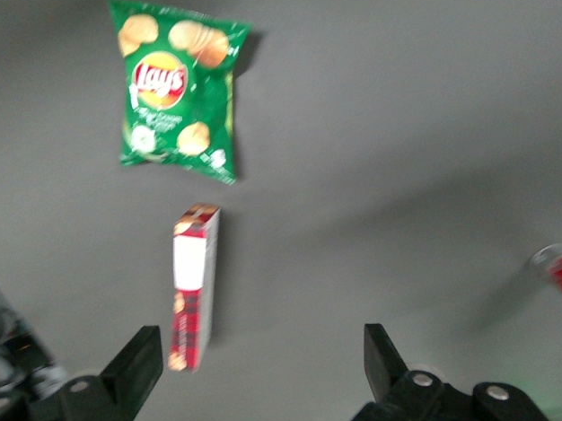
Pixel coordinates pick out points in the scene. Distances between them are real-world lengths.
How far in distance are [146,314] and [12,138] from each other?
345mm

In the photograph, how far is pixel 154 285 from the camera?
58.3cm

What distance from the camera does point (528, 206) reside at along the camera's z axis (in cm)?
48.8

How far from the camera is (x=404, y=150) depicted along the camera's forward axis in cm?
48.3

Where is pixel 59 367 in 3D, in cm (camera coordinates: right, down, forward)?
(-41.6, 29.5, 65.3)

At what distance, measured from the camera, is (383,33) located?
444 millimetres

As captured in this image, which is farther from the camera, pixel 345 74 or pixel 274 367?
pixel 274 367

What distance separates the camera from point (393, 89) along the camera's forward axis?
46.2 centimetres

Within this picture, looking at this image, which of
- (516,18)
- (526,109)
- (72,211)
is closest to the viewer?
(516,18)

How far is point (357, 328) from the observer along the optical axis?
57.2 centimetres

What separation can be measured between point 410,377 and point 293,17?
458 mm

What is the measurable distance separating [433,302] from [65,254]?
0.607 meters

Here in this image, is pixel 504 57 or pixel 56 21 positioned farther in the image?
pixel 56 21

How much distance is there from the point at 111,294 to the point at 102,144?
0.255 metres

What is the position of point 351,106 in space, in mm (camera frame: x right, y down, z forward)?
(96, -142, 473)

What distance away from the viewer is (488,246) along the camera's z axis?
1.676ft

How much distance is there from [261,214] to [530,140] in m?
0.385

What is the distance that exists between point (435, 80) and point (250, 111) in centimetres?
25.1

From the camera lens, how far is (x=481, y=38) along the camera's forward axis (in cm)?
43.5

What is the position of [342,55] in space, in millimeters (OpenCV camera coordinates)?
(81, -204, 456)

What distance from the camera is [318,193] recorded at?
0.512 metres

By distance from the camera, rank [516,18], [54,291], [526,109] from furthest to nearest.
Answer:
[54,291], [526,109], [516,18]

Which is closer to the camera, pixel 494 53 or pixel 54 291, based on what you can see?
pixel 494 53
